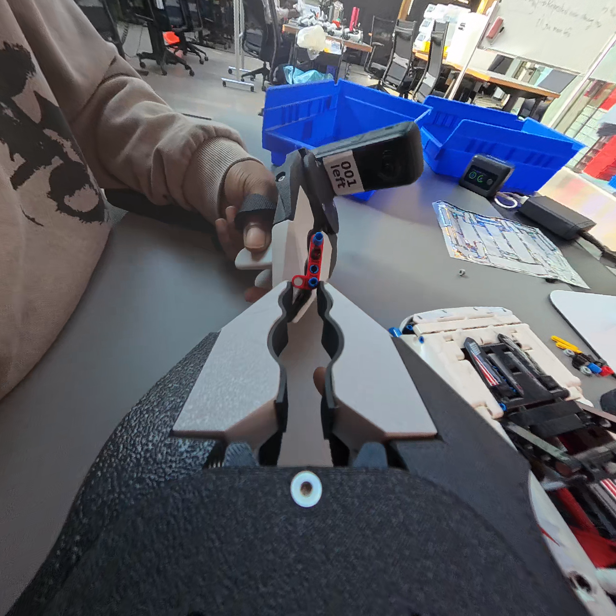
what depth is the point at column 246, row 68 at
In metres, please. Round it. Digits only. 4.04
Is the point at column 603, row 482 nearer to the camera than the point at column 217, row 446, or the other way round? point at column 217, row 446
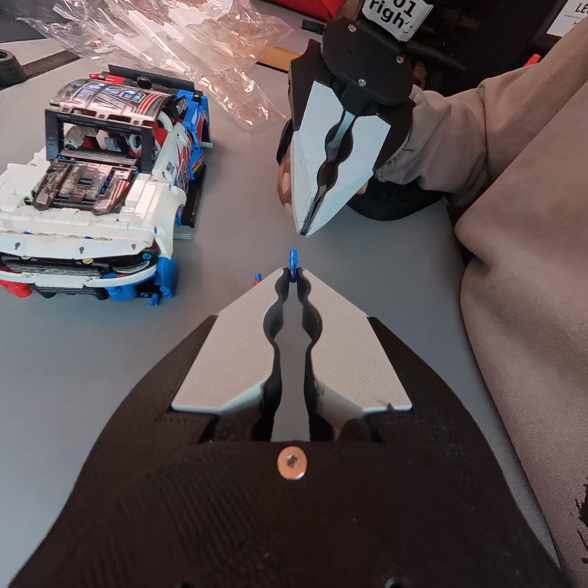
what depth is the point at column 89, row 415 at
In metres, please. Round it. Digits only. 0.14
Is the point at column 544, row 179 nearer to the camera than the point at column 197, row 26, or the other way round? point at column 544, row 179
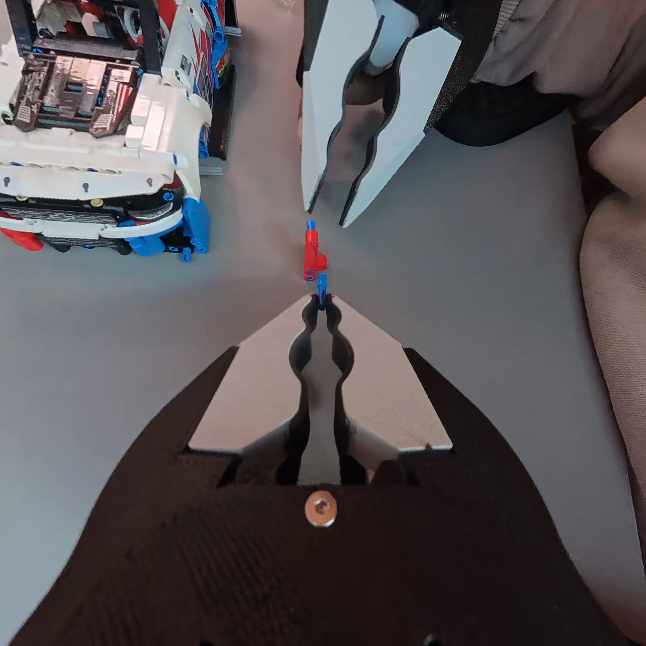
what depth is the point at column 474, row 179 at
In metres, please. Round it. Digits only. 0.23
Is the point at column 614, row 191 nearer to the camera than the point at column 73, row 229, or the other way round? point at column 73, row 229
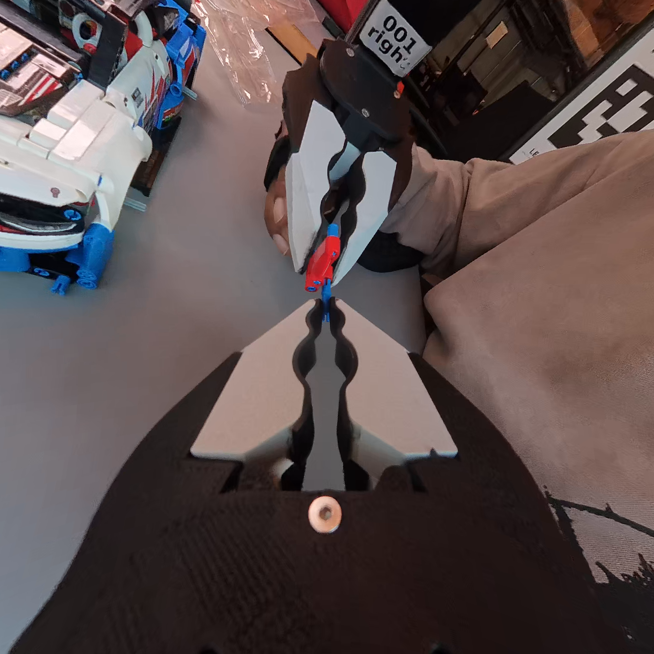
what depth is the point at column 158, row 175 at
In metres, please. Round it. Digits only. 0.19
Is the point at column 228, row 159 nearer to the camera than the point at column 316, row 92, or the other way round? point at column 316, row 92
